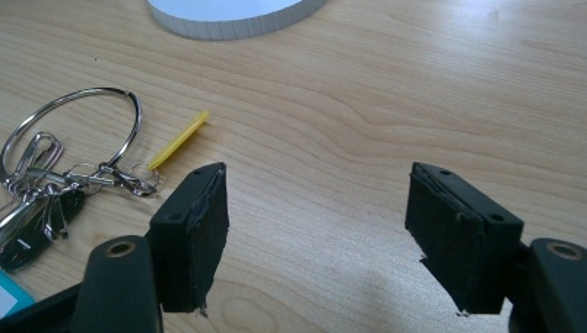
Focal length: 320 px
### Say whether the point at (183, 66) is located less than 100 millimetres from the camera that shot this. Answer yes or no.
No

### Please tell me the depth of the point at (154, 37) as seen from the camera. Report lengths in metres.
0.249 metres

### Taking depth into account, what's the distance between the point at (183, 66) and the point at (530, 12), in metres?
0.254 metres

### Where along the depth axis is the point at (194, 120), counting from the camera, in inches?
7.0 inches

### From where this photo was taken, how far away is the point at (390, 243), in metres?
0.144 metres

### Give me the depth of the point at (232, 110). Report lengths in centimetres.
19.8 centimetres

